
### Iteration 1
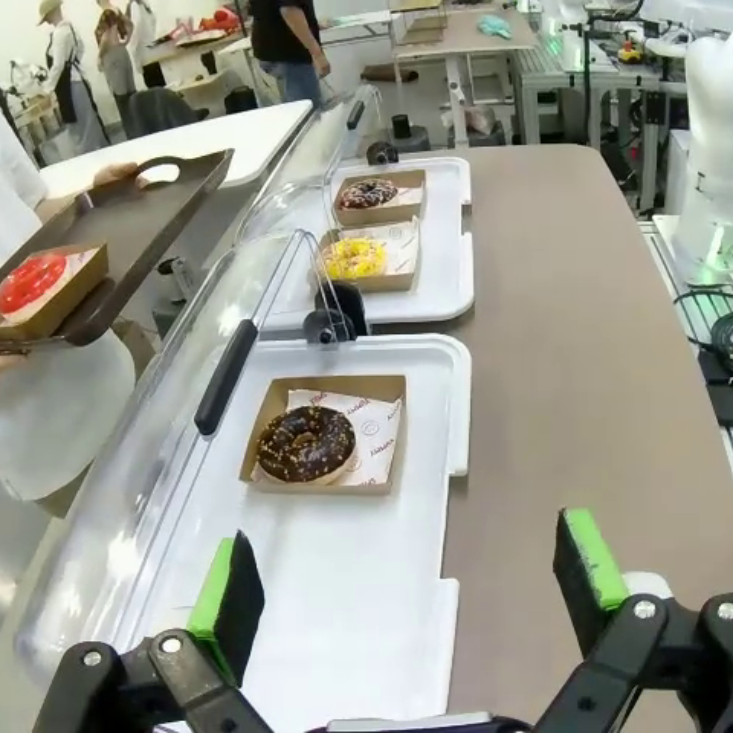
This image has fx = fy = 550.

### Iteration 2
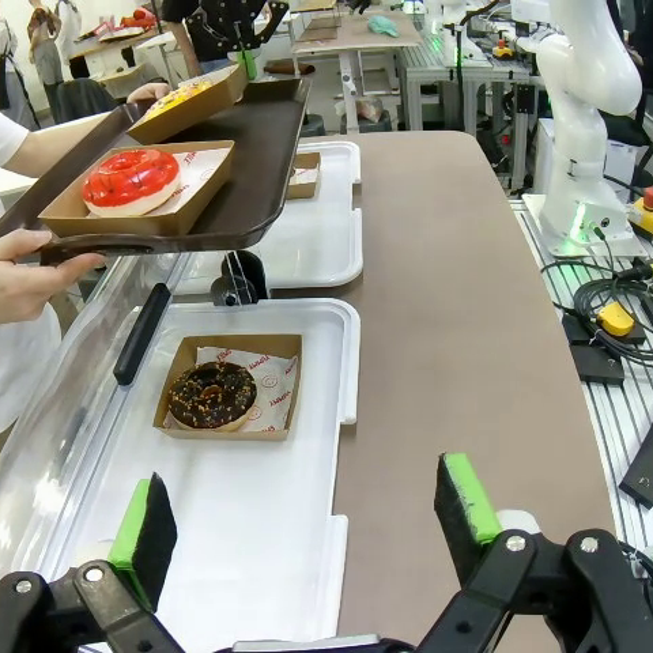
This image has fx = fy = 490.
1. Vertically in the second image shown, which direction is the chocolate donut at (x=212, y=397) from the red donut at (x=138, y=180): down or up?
Down.
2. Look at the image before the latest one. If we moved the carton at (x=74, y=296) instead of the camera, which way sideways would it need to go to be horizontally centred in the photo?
Right.
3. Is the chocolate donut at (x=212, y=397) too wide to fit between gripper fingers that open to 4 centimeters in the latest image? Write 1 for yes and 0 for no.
1
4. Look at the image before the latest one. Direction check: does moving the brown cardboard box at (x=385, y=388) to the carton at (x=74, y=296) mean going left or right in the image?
Left.
